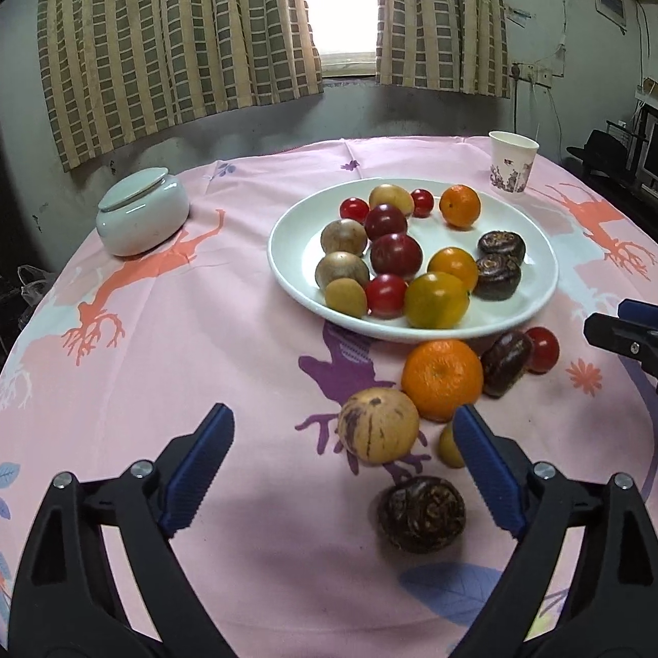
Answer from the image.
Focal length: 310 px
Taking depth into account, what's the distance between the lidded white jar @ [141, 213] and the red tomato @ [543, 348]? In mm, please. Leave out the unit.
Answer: 423
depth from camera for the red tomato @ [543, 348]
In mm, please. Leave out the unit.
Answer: 173
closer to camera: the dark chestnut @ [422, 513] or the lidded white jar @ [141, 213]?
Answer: dark chestnut
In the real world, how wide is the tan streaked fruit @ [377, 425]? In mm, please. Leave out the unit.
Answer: 41
